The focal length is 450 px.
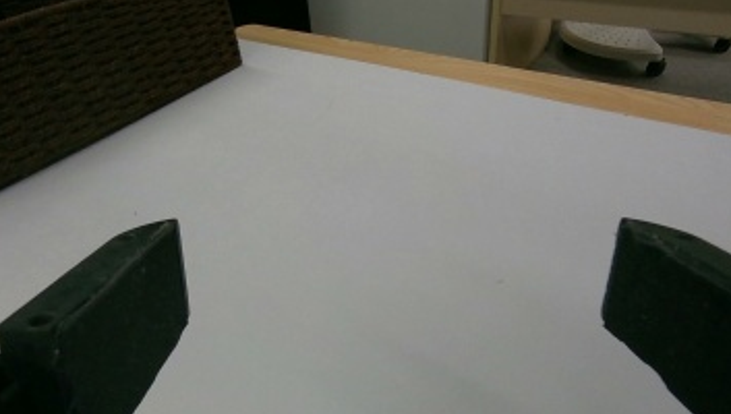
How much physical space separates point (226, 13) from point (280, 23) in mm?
1104

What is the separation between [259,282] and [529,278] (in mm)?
160

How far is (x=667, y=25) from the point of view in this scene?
1196mm

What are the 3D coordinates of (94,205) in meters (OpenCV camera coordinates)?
(-0.220, -0.001, 0.358)

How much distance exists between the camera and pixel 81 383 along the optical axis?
0.06 meters

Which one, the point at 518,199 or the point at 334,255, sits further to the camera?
the point at 518,199

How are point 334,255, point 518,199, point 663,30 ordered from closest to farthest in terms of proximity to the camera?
point 334,255, point 518,199, point 663,30

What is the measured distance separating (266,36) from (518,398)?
2.087ft

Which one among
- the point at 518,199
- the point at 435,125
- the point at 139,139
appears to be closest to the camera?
the point at 518,199

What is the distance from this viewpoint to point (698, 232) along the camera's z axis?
27.3 cm

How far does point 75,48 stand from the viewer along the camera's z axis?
400mm

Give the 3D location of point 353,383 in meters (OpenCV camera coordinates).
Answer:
(-0.006, 0.087, 0.220)

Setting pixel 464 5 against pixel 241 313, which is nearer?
pixel 241 313

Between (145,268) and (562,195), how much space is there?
0.29 metres

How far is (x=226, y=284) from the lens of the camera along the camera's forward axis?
279 mm

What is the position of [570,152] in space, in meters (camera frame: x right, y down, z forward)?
(0.157, -0.042, 0.349)

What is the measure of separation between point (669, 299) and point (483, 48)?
1562 mm

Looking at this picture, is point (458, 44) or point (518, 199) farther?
point (458, 44)

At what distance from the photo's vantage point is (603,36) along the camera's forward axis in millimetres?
1702

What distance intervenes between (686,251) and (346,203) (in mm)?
259

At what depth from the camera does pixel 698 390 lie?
0.08 meters

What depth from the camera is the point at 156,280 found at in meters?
0.08

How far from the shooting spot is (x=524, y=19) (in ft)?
5.28
